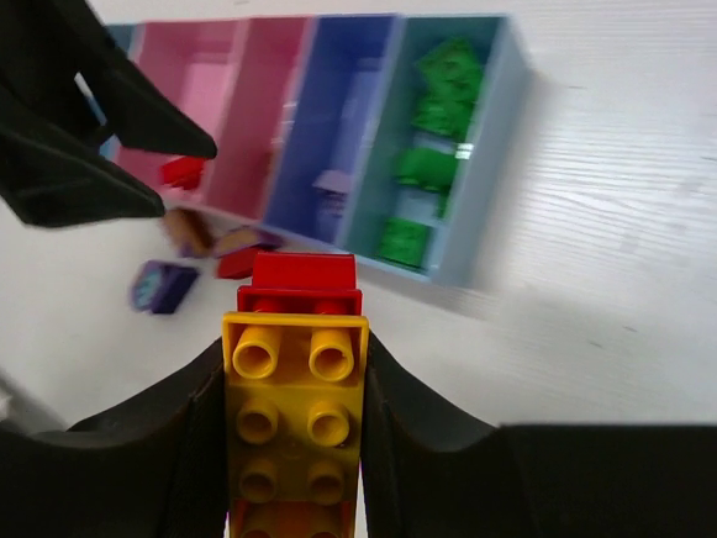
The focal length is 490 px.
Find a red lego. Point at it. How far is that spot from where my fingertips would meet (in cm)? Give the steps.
Where the fingertips would meet: at (301, 335), depth ≈ 14.9 cm
Red lego: at (293, 283), depth ≈ 13.5 cm
Ahead = object depth - fingertip depth = 13.5 - 14.9 = -1.4 cm
Right of the fingertips ≈ -0.2 cm
Down from the fingertips ≈ -1.6 cm
Total distance = √(ahead² + right² + down²) = √((-1.4)² + (-0.2)² + (-1.6)²) = 2.1 cm
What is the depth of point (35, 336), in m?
0.716
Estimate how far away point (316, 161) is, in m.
0.408
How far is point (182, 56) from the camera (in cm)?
52.7
